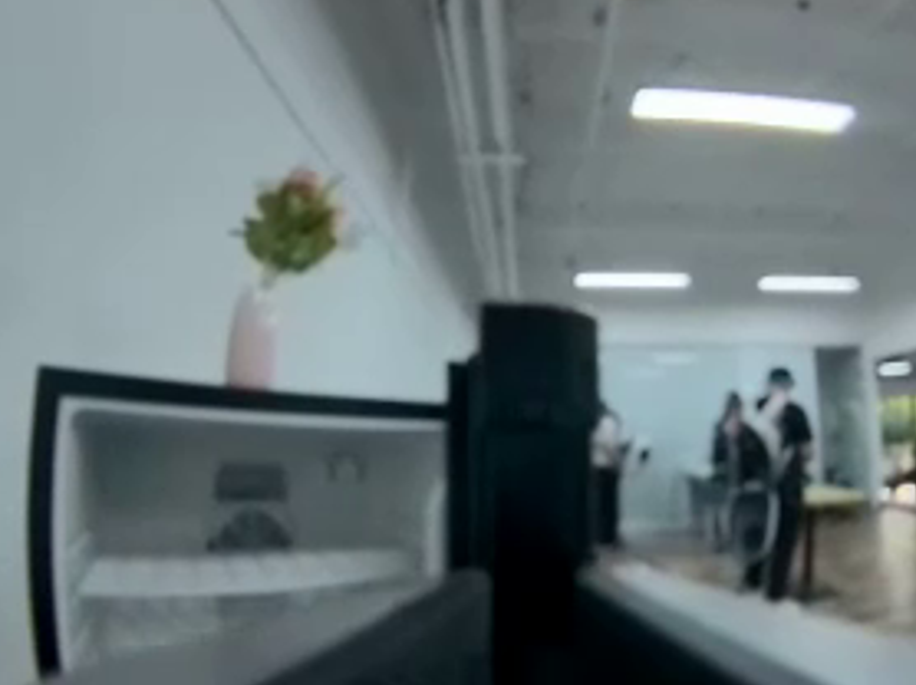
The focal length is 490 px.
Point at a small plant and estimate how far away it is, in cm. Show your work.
Position in the image: (298, 225)
Edges: (277, 186), (313, 264)
Apparent size = sqrt((313 - 277)^2 + (264 - 186)^2) = 86 px
Real size: about 10.4 cm
Depth = focal length * real size / apparent size = 490 * 10.4 / 86 = 59.3 cm
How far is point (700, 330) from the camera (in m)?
5.218
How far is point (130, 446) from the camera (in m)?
0.461
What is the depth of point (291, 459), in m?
0.586
